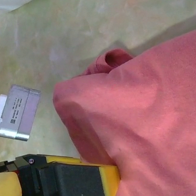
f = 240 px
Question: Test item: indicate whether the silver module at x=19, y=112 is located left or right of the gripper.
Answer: left

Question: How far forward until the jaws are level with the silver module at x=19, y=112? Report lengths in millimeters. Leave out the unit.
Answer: 85

